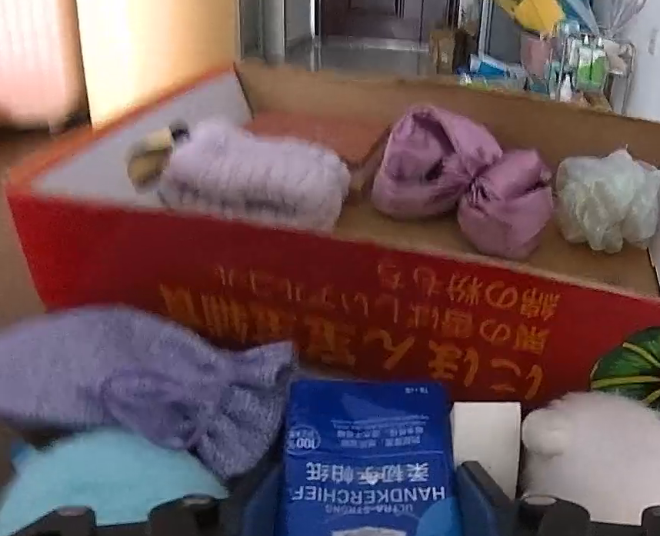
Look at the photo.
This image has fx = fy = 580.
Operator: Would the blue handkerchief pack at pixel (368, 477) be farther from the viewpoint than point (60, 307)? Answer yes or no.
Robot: no
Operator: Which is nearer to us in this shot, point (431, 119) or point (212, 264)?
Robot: point (212, 264)
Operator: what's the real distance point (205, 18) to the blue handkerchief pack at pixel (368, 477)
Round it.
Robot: 39 cm
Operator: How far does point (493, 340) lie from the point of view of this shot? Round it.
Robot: 19 cm
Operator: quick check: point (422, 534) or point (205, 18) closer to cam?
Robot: point (422, 534)
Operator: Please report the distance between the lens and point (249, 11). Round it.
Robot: 354 cm
